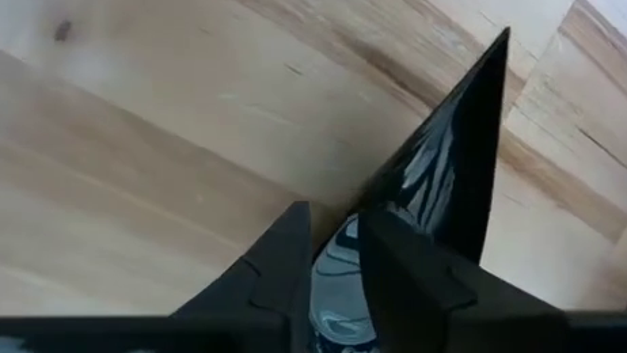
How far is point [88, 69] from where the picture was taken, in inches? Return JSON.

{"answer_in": 3.6}

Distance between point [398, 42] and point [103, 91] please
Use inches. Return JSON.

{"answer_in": 2.8}

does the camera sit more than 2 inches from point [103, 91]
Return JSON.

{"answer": true}

